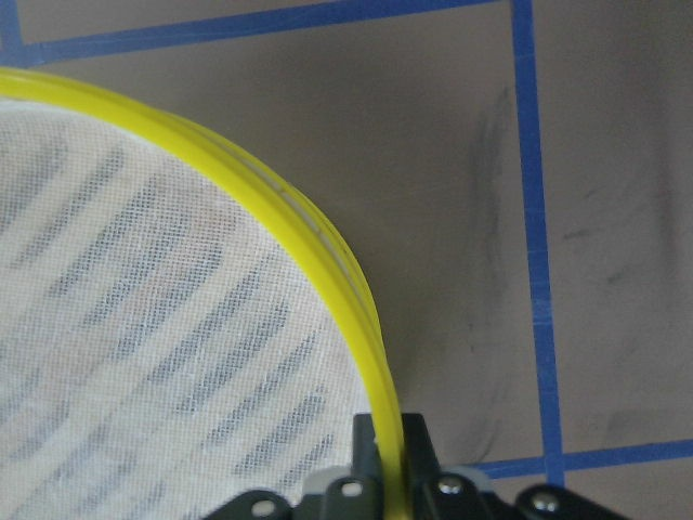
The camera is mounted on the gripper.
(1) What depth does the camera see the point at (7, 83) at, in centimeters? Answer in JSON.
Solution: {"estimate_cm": 12.6}
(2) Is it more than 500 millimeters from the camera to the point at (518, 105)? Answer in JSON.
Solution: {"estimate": false}
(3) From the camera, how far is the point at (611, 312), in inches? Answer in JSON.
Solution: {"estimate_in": 9.8}
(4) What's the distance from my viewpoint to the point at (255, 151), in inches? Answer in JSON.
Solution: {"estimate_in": 9.5}
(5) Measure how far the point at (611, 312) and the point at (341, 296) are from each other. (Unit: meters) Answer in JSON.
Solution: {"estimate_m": 0.180}
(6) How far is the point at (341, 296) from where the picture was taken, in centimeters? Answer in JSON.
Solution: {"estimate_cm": 12.9}
